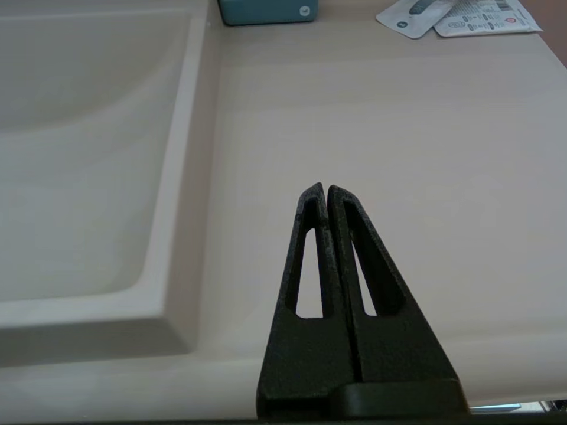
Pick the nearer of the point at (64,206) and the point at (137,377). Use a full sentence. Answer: Between the point at (64,206) and the point at (137,377), the one closer to the camera is the point at (137,377).
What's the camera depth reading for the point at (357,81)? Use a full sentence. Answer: From the look of it, the point at (357,81) is 15.6 inches from the camera.
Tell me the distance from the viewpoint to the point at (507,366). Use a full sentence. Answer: In this image, the depth of the point at (507,366) is roughly 8.9 inches.
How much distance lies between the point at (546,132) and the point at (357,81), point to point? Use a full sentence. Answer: The real-world distance between the point at (546,132) and the point at (357,81) is approximately 7.4 inches.
